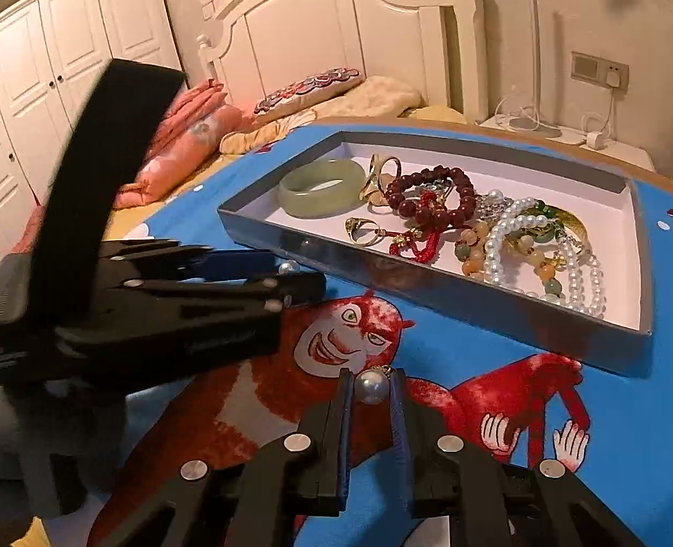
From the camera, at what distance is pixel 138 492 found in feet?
0.394

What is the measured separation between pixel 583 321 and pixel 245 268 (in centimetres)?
18.9

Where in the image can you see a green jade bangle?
(311, 204)

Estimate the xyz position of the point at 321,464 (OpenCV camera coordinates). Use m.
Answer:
(-0.004, 0.045, 0.070)

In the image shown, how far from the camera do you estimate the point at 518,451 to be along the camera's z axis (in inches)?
4.06

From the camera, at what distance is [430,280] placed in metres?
0.154

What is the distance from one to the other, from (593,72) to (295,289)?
1.018m

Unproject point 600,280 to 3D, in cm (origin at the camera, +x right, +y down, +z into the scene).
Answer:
(15.3, 0.1, 14.8)

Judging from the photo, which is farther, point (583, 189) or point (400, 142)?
point (400, 142)

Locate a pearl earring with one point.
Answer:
(288,267)

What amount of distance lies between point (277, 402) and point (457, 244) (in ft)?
0.456

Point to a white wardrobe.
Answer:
(16, 94)

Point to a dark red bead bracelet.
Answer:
[398,196]

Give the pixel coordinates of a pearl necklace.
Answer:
[503,230]

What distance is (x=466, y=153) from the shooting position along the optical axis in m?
0.265

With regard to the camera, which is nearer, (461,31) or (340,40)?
(461,31)

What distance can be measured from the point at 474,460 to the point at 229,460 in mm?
112

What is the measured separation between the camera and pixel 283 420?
13.9 cm

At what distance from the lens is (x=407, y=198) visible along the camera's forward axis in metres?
0.239

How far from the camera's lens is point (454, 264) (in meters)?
0.189

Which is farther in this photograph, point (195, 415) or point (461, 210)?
point (461, 210)

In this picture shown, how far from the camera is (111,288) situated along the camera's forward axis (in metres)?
0.103

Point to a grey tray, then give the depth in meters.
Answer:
(365,273), 0.183 meters
